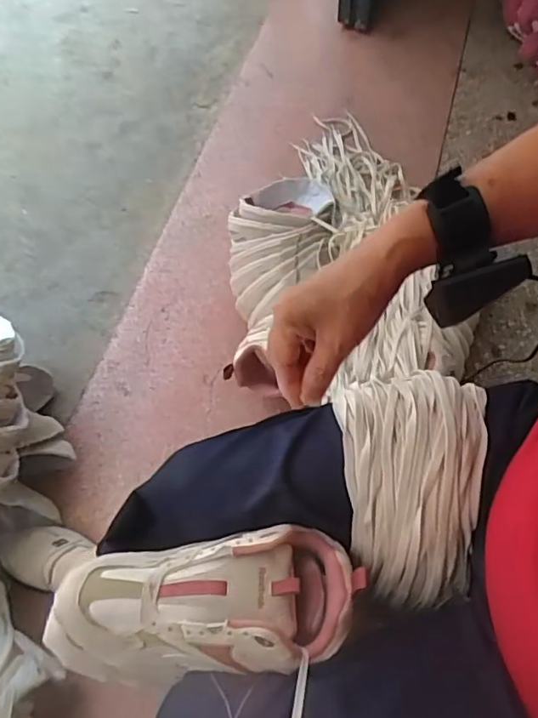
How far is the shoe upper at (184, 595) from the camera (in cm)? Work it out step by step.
Opposite edges: (42, 639), (365, 585)
True size ≈ 26.2 cm
Size in the image = √((365 - 42)² + (639 - 585)²) = 327 px
Focal length ≈ 570 px
Distance from the camera = focal length · true size / size in the image = 570 · 26.2 / 327 = 45.7 cm
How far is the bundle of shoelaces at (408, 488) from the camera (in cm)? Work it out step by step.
Opposite edges: (404, 374), (434, 606)
True size ≈ 19.2 cm
Size in the image = √((434 - 404)² + (606 - 374)²) = 234 px
Distance from the camera = focal length · true size / size in the image = 570 · 19.2 / 234 = 46.8 cm
